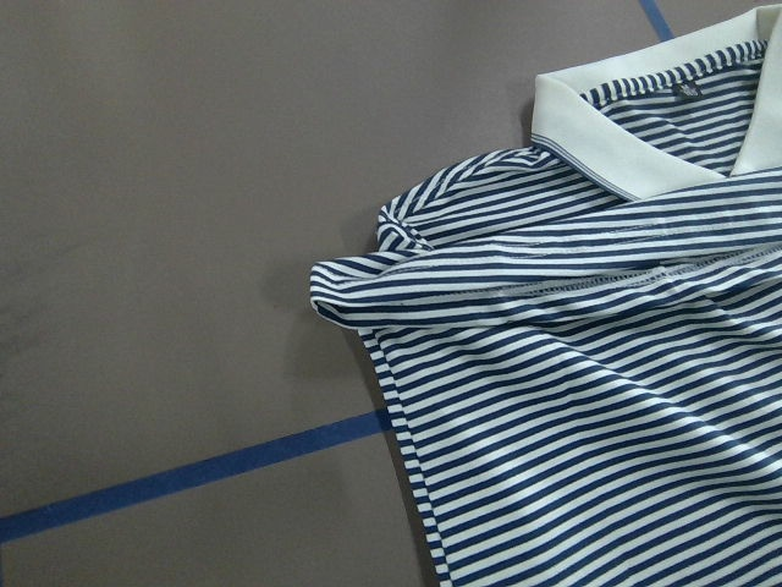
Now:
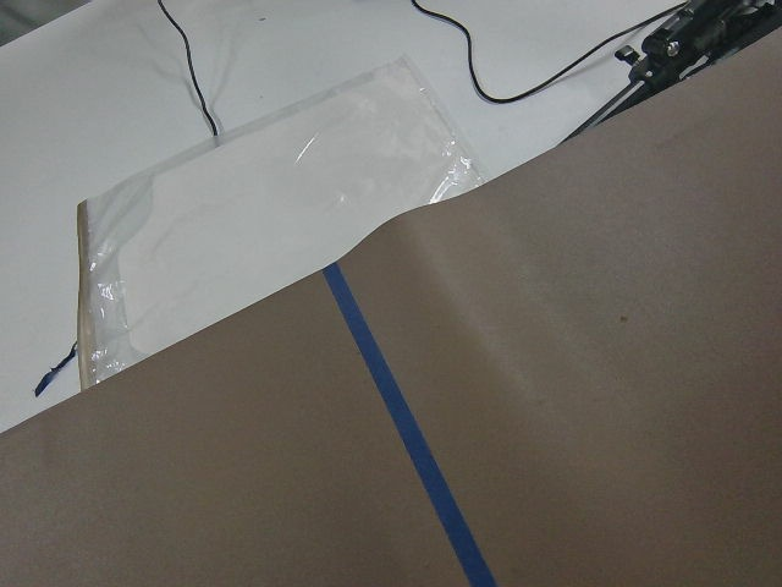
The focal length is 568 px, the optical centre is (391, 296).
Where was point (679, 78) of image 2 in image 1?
out of view
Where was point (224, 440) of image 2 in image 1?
out of view
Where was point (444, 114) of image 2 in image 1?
out of view
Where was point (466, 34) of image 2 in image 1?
out of view
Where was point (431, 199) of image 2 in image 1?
out of view
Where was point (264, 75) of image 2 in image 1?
out of view
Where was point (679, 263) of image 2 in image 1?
out of view
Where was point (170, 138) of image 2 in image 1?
out of view
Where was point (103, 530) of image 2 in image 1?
out of view
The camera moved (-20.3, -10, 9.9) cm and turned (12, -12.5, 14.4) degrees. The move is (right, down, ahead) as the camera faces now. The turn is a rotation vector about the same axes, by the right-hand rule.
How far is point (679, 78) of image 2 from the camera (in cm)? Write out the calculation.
Match in image 1: out of view, so can't triangulate
Depth ≈ 45.2 cm
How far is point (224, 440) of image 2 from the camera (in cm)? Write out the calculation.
Match in image 1: out of view, so can't triangulate
Depth ≈ 30.3 cm
